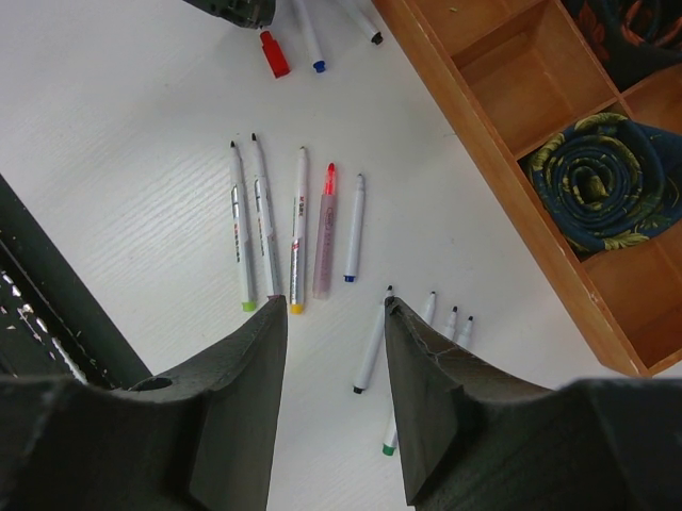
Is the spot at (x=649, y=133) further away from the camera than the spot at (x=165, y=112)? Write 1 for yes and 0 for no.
0
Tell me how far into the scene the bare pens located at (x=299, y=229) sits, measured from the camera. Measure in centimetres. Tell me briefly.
About 31.9 cm.
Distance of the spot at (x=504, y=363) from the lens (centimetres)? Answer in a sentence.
The depth is 32.2 cm.
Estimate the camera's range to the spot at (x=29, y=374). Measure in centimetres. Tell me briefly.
About 32.8 cm from the camera.
